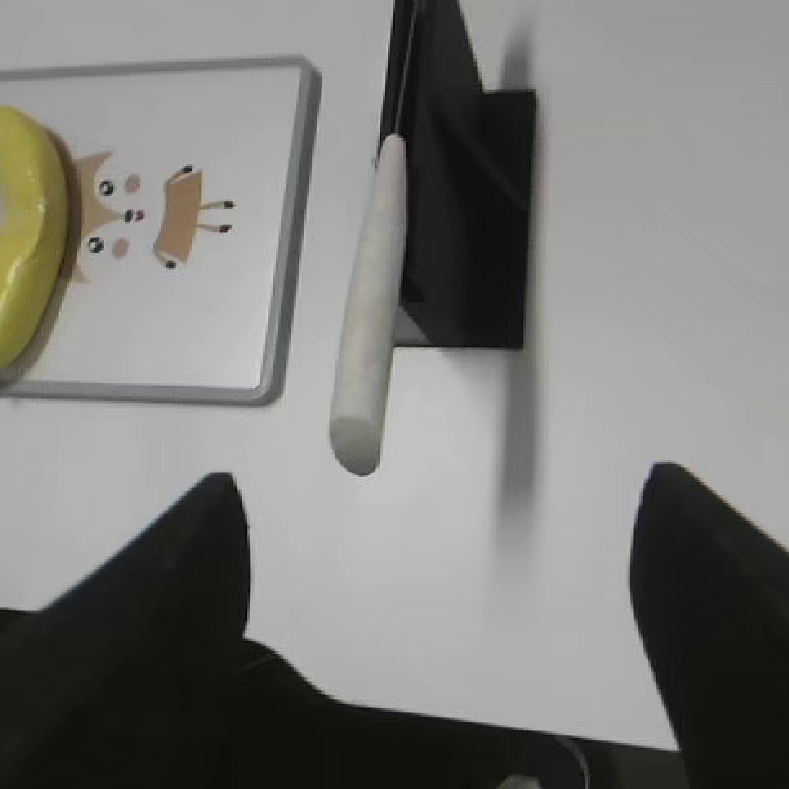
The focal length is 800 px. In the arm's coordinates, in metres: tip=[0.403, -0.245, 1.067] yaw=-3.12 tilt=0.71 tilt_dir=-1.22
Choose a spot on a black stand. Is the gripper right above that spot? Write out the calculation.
Black stand: pixel (470, 138)
Where the gripper would land: (590, 550)
Offset right in the picture ≈ -0.040 m
Offset up in the picture ≈ 0.189 m
Picture right, in the arm's axes = (cos(yaw), sin(yaw)) = (cos(-3.12), sin(-3.12)) = (-1.000, -0.022)
Picture up, in the arm's axes = (-sin(yaw), cos(yaw)) = (0.022, -1.000)
Move = offset right × picture right + offset up × picture up = -0.040 × (-1.000, -0.022) + 0.189 × (0.022, -1.000) = (0.044, -0.188) m
Goal = tip + move = (0.403, -0.245) + (0.044, -0.188) = (0.447, -0.433) m
Distance to move = √(0.044² + (-0.188)²) = 0.193 m
Lined up (within 0.02 m)? 0.193 ≥ 0.02, so no
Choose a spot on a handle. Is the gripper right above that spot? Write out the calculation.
Handle: pixel (365, 357)
Where the gripper would land: (590, 550)
Offset right in the picture ≈ -0.063 m
Offset up in the picture ≈ 0.065 m
Picture right, in the arm's axes = (cos(yaw), sin(yaw)) = (cos(-3.12), sin(-3.12)) = (-1.000, -0.022)
Picture up, in the arm's axes = (-sin(yaw), cos(yaw)) = (0.022, -1.000)
Move = offset right × picture right + offset up × picture up = -0.063 × (-1.000, -0.022) + 0.065 × (0.022, -1.000) = (0.064, -0.064) m
Goal = tip + move = (0.403, -0.245) + (0.064, -0.064) = (0.467, -0.309) m
Distance to move = √(0.064² + (-0.064)²) = 0.091 m
Lined up (within 0.02 m)? 0.091 ≥ 0.02, so no
